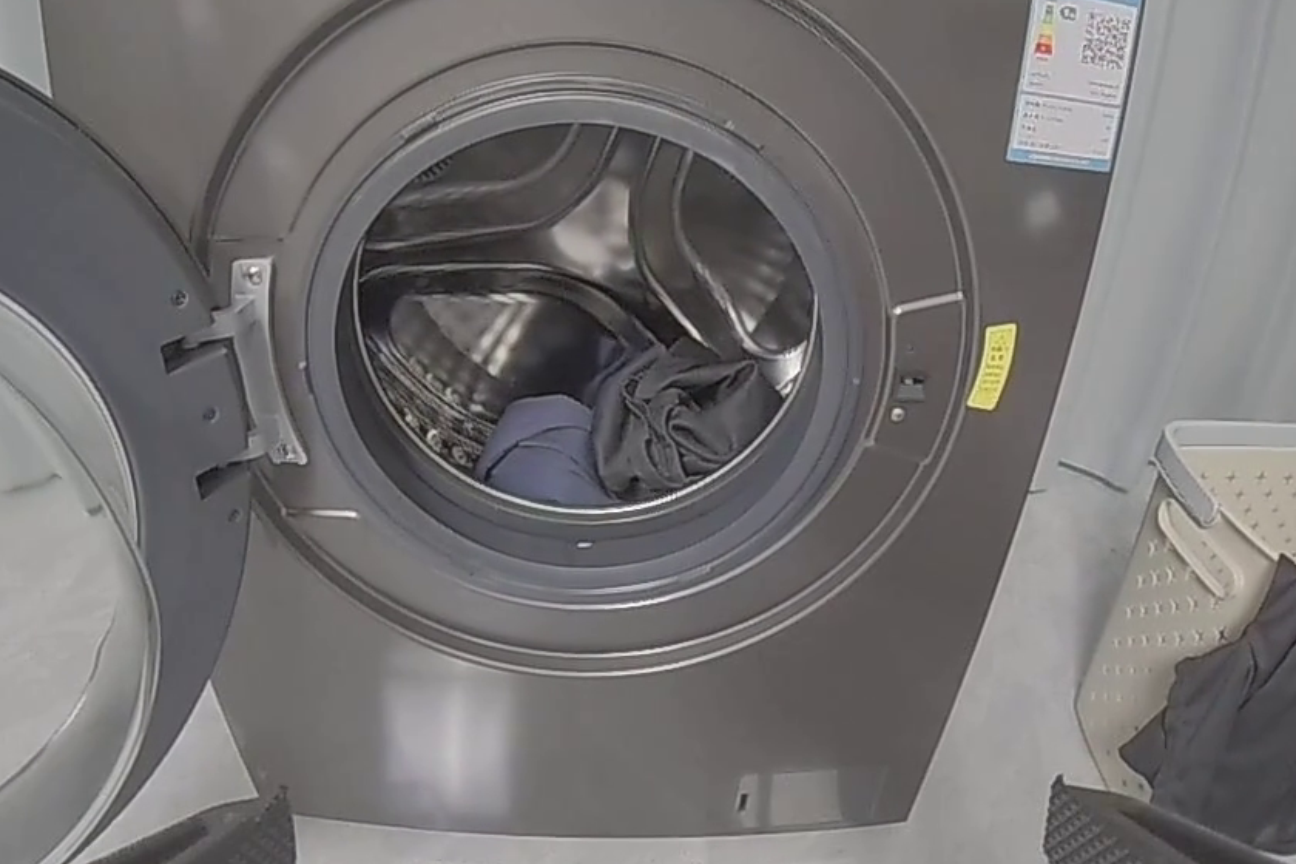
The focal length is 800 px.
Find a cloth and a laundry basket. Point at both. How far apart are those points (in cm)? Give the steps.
Cloth: at (679, 406), depth: about 64.1 cm
Laundry basket: at (1245, 489), depth: about 72.2 cm
Gap in the image plane: about 60.8 cm
Depth gap = 72.2 - 64.1 = 8.1 cm
Straight-line distance = sqrt(gap in the image plane^2 + depth gap^2) = sqrt(60.8^2 + 8.1^2) = 61.3 cm
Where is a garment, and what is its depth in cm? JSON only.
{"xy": [536, 455], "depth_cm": 64.9}
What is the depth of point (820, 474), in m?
0.499
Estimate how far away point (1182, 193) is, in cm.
101.4
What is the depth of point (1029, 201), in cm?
41.6
